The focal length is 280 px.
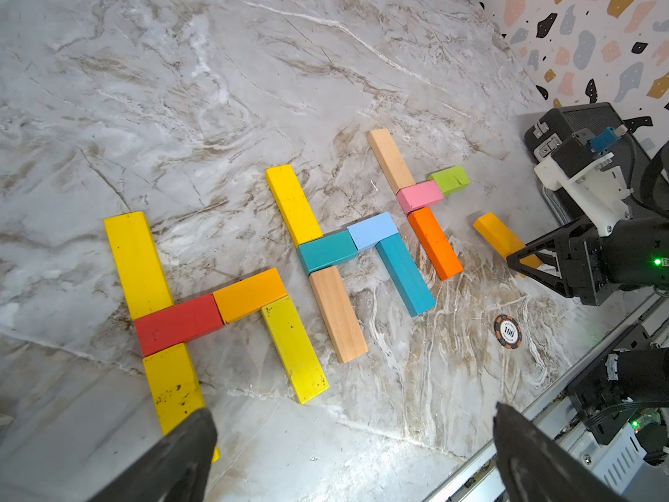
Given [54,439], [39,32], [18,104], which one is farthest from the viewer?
[39,32]

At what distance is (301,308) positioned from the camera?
288 millimetres

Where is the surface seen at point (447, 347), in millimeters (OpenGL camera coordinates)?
(130, -104, -312)

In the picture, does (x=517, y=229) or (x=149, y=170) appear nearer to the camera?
(x=149, y=170)

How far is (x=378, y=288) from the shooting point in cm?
31.8

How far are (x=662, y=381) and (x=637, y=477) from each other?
0.119 meters

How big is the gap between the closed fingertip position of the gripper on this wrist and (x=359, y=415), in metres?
0.195

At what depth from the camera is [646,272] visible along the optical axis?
22.3cm

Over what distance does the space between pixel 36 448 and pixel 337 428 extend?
218mm

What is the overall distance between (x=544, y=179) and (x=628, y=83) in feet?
1.513

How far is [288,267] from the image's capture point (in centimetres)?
30.0

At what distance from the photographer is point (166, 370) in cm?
22.9

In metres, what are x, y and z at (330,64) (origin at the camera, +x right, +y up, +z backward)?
(-0.004, 0.262, -0.434)

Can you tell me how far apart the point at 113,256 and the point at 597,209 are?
1.452 ft

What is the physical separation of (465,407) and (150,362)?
302mm

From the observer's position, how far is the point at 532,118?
1.762ft

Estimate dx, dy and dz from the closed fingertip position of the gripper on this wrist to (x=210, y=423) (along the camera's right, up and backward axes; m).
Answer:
(-0.047, 0.001, 0.000)

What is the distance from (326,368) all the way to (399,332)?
0.089m

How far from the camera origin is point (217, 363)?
252mm

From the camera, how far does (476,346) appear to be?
32.1 cm

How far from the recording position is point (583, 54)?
549 millimetres

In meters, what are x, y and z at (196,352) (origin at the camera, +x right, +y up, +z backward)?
(-0.119, -0.083, -0.251)

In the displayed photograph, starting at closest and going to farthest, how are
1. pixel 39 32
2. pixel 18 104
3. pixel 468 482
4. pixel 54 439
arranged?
pixel 54 439, pixel 468 482, pixel 18 104, pixel 39 32

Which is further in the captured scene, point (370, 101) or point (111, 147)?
point (370, 101)

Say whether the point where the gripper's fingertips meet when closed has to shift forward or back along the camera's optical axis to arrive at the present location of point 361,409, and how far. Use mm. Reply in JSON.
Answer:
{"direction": "forward", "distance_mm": 172}

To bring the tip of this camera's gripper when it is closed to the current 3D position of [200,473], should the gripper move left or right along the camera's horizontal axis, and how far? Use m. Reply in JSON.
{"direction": "left", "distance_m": 0.047}
